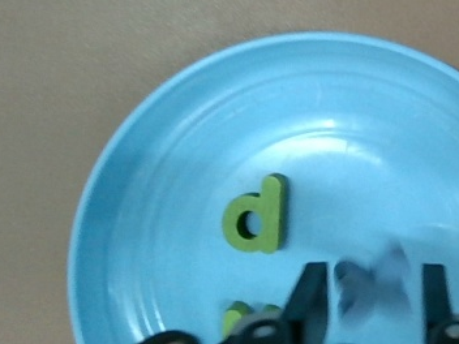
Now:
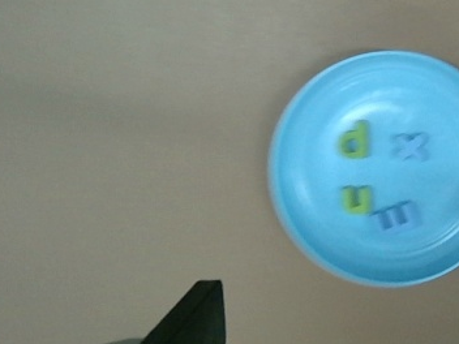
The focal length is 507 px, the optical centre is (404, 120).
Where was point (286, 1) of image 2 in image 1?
out of view
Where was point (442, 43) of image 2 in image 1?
[457, 34]
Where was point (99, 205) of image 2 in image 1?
out of view
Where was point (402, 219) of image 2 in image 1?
out of view
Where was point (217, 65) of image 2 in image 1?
[5, 35]
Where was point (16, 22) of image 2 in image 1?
out of view
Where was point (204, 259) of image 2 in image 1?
out of view
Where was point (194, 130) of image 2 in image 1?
out of view
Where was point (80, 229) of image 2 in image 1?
out of view
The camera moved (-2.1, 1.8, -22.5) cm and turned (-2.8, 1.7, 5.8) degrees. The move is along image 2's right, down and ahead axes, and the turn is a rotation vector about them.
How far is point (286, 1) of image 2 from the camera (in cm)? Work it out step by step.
Same point in image 1: out of view, so can't triangulate
Depth by eye: about 43.1 cm
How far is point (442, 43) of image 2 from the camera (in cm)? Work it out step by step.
Same point in image 1: (457, 34)
Lens distortion: small
Corrected for the turn = (457, 34) rotated by (2.8, -1.7, -5.8) degrees = (432, 4)
Parallax in y = 4 - 43 = -39 px
Pixels from centre = 4 - 120 = -116 px
Depth = (focal length * move down - pixels from centre * move ahead) / parallax = (507 * 1.8 - (-116) * (-22.5)) / (-39) = (912.6 - 2610) / (-39) = -1697.4 / (-39) = 43.5 cm
